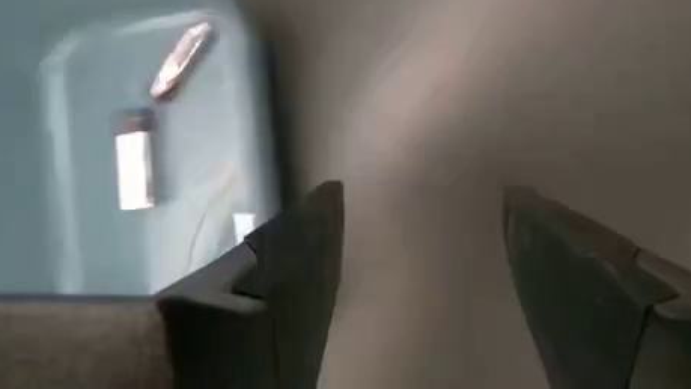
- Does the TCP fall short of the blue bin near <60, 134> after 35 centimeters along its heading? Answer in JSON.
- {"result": false}
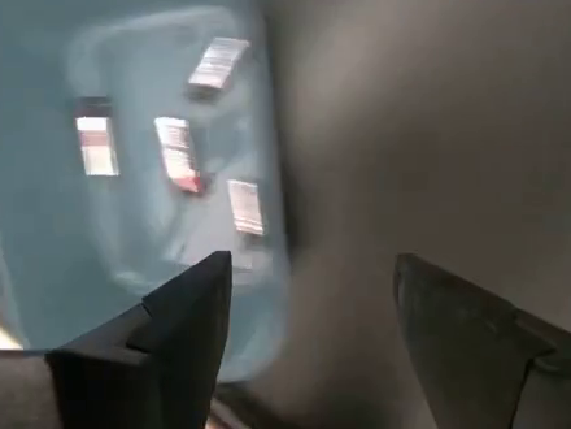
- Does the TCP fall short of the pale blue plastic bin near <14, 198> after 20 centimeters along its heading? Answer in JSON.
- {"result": false}
